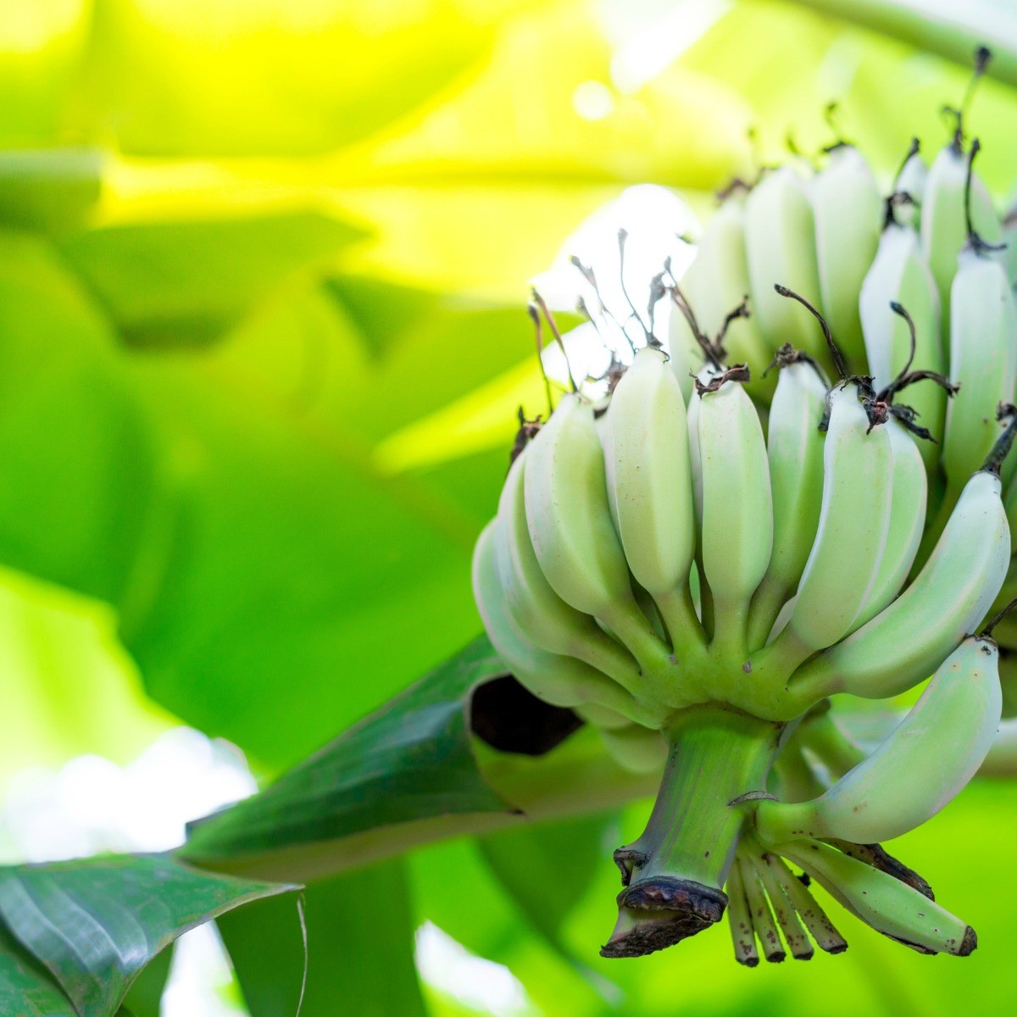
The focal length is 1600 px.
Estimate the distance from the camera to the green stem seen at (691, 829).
The green stem seen at (691, 829) sits about 64.2 cm away.
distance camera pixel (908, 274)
That's 78.2 cm.
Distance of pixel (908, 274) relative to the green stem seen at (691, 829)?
About 30.6 cm.
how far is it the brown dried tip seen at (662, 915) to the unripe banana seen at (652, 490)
They're about 17.3 cm apart.
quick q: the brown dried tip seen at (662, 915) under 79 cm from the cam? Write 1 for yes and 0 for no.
1
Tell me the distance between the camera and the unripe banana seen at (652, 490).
That's 67.1 cm.
